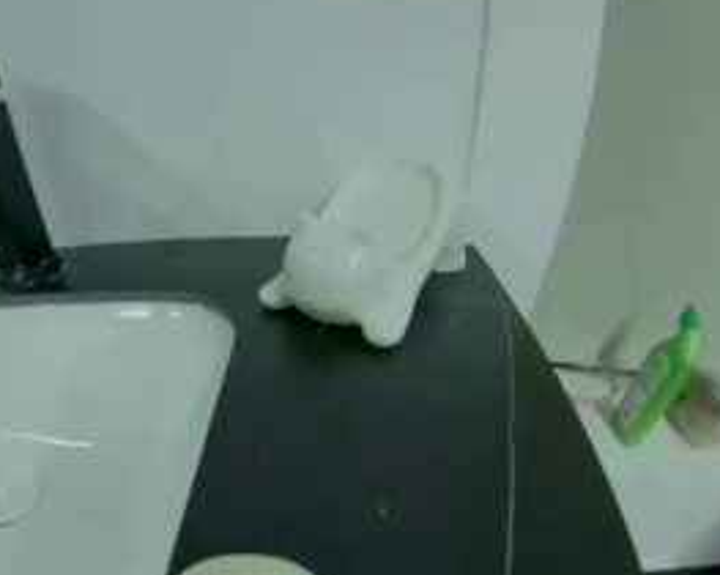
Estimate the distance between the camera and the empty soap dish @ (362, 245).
230 millimeters.

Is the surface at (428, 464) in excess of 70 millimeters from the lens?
Yes.

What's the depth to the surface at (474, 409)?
196 millimeters.

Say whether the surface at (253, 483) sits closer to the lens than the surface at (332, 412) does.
Yes.

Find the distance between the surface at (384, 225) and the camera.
261 millimeters.

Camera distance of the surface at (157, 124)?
311 millimeters.

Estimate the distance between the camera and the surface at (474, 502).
152 millimeters.

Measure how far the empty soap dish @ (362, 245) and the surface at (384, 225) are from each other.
37 millimeters.

